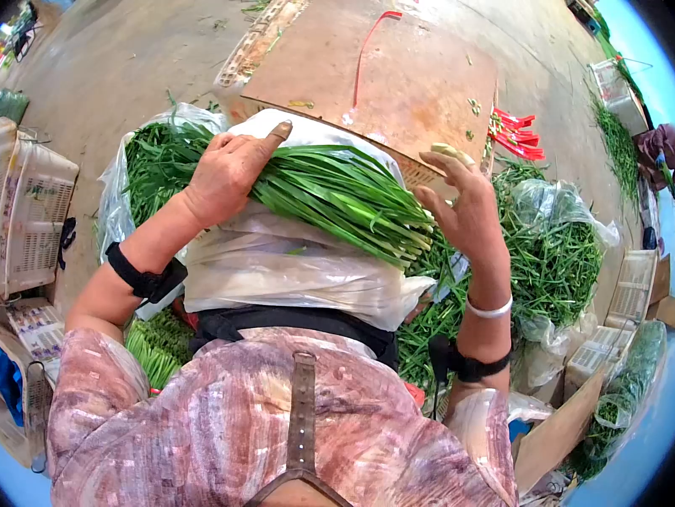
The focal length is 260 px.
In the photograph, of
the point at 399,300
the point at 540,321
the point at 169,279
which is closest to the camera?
the point at 169,279

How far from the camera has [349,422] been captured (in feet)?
0.59

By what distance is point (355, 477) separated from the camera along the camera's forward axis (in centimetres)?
13.7

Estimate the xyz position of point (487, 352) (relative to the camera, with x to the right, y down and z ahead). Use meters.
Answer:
(0.182, 0.117, 0.257)

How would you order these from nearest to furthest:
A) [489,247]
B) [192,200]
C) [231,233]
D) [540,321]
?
1. [489,247]
2. [192,200]
3. [231,233]
4. [540,321]

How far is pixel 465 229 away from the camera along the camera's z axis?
0.23m

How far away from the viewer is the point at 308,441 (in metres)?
0.15

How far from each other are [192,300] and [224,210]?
0.18 m

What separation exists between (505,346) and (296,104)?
0.48 m

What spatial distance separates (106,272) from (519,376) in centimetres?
139.9

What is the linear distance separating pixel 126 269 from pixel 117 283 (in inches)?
0.80

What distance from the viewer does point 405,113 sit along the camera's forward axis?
401 millimetres

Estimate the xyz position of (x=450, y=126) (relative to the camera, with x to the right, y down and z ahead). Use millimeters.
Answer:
(213, -235, 407)

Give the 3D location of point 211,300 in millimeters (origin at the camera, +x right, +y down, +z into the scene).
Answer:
(-185, 70, 344)

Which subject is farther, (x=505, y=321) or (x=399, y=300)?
(x=399, y=300)

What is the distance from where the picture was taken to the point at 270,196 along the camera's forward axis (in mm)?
290

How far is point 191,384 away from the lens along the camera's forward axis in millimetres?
179

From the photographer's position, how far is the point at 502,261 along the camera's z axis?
231mm

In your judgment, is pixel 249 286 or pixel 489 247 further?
pixel 249 286

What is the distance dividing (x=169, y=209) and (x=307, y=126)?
21.5 centimetres

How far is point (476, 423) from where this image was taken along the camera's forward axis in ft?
0.67

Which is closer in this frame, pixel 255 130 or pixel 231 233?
pixel 255 130

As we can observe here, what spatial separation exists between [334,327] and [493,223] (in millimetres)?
242
